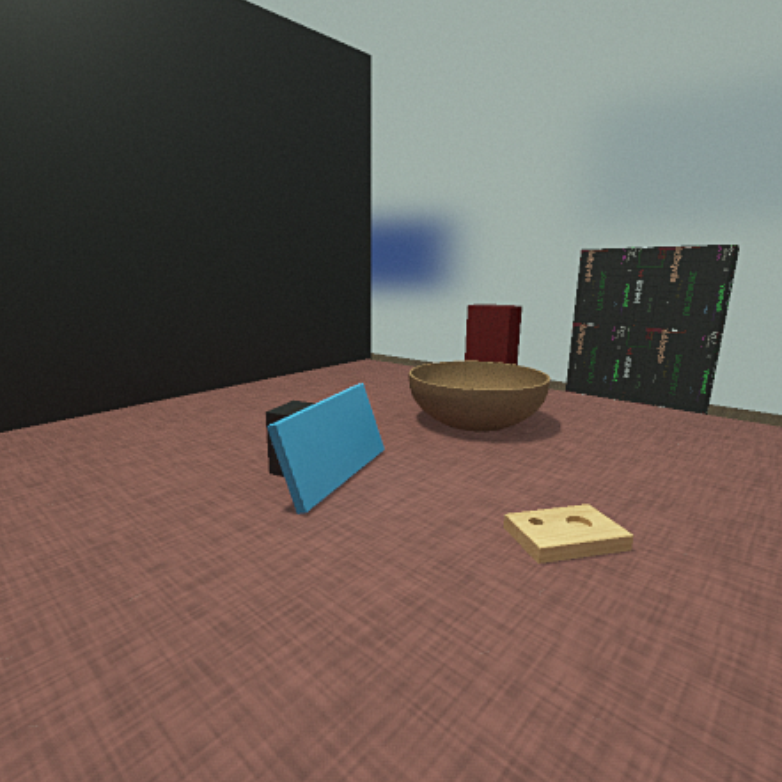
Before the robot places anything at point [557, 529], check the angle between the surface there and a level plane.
around 2°

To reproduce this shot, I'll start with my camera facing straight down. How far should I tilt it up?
around 76°

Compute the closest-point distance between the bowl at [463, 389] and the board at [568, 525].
around 6.3 in

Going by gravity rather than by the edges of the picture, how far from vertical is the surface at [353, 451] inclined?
around 20°

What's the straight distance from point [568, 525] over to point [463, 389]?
around 7.9 in

